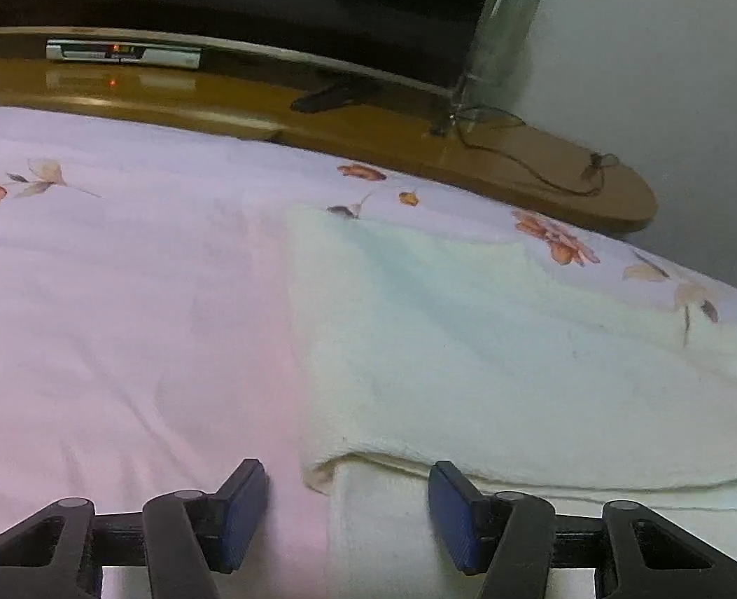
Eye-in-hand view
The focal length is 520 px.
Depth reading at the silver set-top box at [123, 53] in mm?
roughly 713mm
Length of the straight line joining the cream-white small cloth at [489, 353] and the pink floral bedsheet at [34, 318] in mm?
roughly 200mm
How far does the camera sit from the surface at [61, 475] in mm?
roughly 135mm
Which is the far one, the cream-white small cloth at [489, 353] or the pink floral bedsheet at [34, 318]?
the cream-white small cloth
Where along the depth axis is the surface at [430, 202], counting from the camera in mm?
roughly 364mm
